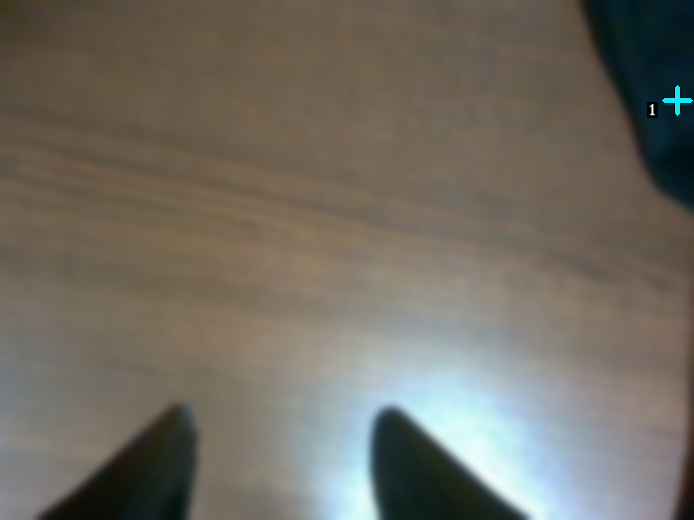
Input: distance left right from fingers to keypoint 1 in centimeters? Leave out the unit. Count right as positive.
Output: 25.8
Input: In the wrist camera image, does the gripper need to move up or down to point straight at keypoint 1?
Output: up
